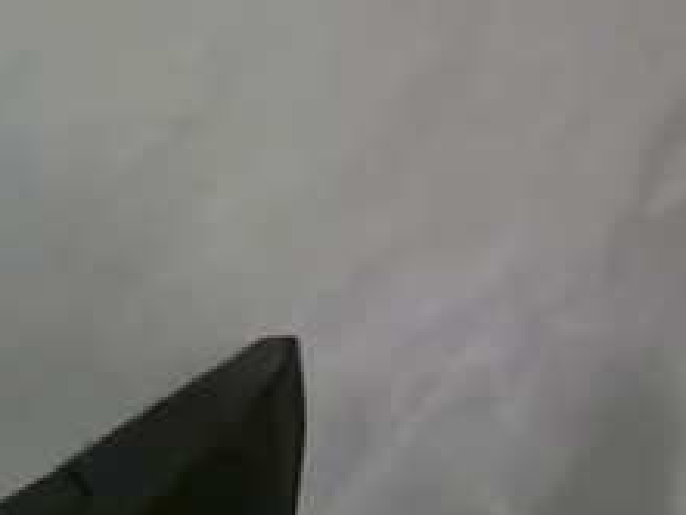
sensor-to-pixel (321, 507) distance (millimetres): 116
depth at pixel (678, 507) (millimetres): 122
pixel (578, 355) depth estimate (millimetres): 126
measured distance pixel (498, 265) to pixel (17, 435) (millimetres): 60
